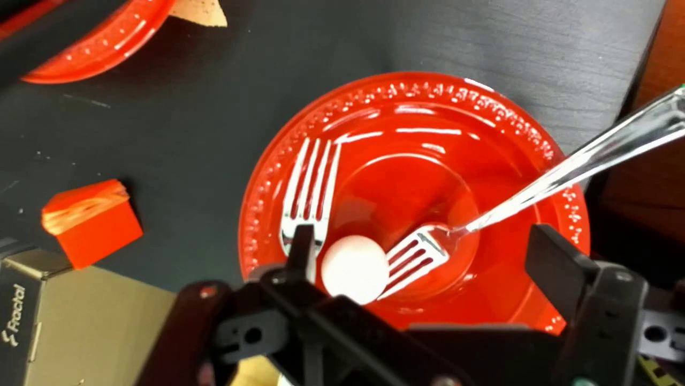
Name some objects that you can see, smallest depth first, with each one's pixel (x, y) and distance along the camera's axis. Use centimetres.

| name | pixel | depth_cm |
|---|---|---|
| red plate | [120, 36] | 18.8 |
| silver fork | [312, 206] | 20.3 |
| red plate | [417, 149] | 22.5 |
| silver fork | [427, 247] | 22.8 |
| white ball | [356, 267] | 22.8 |
| red block | [90, 223] | 23.2 |
| cardboard box | [60, 325] | 39.4 |

